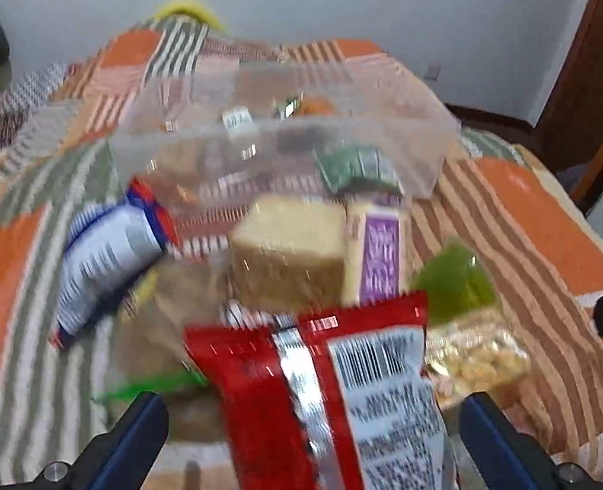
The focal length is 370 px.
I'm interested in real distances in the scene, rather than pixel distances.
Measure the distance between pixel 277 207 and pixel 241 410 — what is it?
0.13m

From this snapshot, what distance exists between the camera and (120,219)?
19.8 cm

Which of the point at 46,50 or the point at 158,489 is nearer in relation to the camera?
the point at 158,489

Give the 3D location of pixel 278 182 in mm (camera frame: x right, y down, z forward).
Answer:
(-17, -48, 274)

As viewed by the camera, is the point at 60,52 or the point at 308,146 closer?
the point at 308,146

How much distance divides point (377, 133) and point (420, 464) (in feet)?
0.71

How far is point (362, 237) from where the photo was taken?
22.7 centimetres

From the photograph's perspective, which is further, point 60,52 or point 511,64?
point 511,64

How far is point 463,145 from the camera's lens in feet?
1.19

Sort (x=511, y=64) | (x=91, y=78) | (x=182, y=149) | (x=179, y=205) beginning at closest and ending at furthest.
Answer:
(x=182, y=149)
(x=179, y=205)
(x=91, y=78)
(x=511, y=64)

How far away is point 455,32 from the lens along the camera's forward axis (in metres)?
1.57

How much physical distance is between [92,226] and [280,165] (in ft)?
0.45

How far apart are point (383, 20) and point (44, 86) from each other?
147.0 centimetres

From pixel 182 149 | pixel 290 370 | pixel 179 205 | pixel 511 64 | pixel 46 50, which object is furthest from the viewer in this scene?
pixel 511 64

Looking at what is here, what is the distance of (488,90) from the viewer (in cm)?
186.3

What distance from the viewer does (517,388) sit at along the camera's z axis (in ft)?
0.49

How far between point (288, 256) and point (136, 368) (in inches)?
3.44

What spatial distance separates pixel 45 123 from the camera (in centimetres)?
51.4

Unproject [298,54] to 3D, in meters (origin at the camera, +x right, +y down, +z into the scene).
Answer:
(-0.010, -0.435, 0.748)

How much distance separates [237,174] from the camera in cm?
26.2

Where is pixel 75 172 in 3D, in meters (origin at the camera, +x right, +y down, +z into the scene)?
(-0.238, -0.084, 0.328)

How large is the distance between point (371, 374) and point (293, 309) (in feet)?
0.23

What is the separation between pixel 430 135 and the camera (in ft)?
0.85
